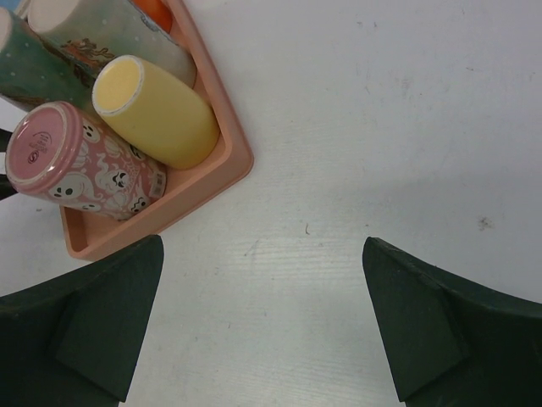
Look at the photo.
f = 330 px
Operator: In the direction the gripper is pointing, how far off is the pink mug?
a. 12 centimetres
b. 7 centimetres
c. 4 centimetres
d. 2 centimetres
Robot: a
Operator: I need to line up with the pink mug. How far sideways?
a. right: 16 centimetres
b. left: 16 centimetres
Robot: b
